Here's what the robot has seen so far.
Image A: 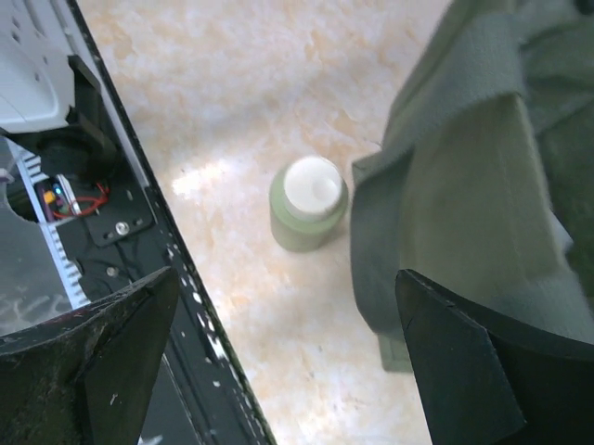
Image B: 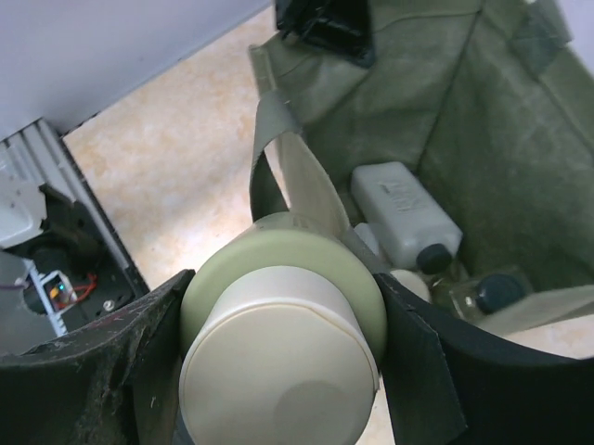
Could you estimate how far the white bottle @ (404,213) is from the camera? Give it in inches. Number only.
16.5
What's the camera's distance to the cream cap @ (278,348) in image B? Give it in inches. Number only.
3.5
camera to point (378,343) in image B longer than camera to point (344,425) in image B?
Yes
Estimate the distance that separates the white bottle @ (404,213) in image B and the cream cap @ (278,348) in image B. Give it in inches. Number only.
14.0
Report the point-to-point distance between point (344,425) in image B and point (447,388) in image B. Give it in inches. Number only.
1.3
